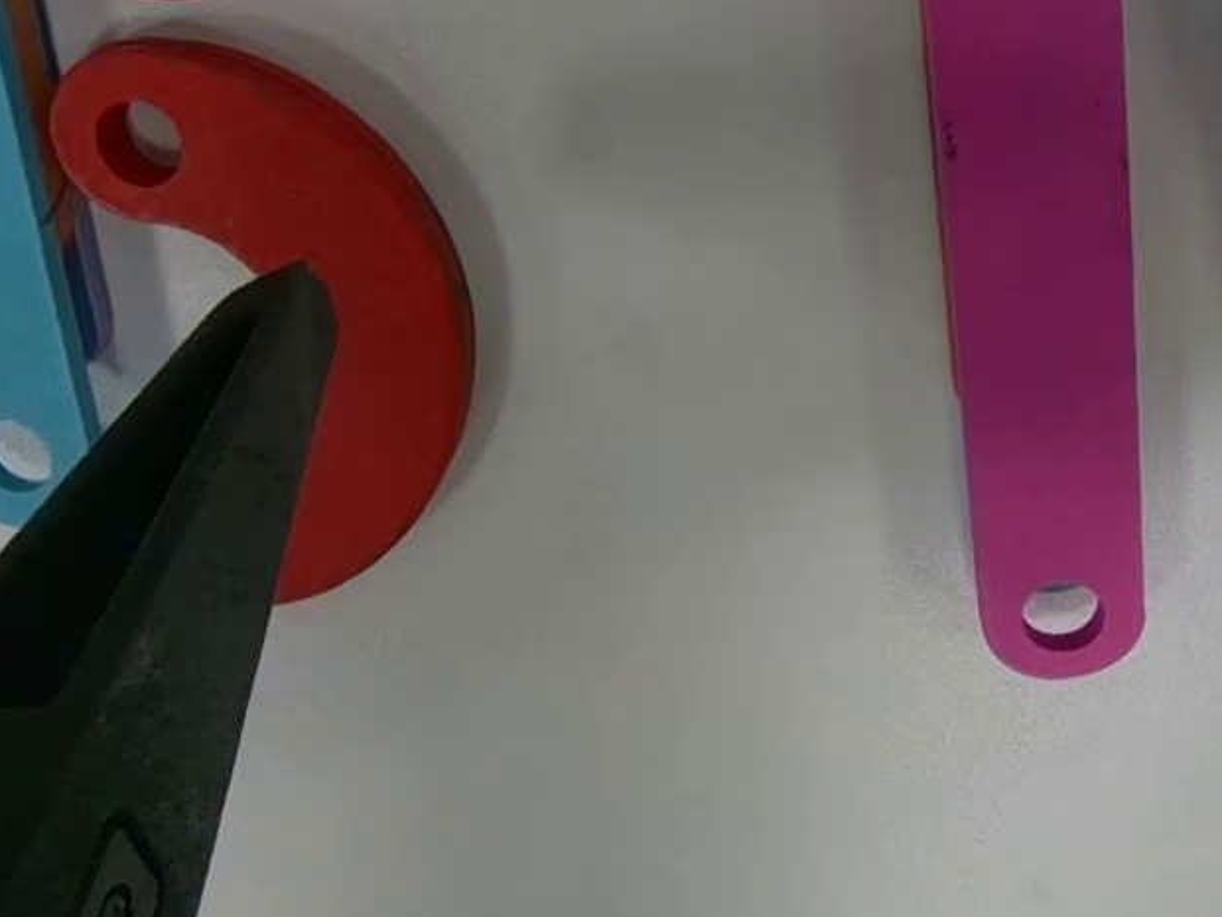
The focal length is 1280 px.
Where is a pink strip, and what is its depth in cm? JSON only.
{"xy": [1045, 336], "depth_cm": 14.4}
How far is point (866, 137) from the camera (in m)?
0.145
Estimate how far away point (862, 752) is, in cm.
17.5
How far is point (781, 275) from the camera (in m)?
0.152
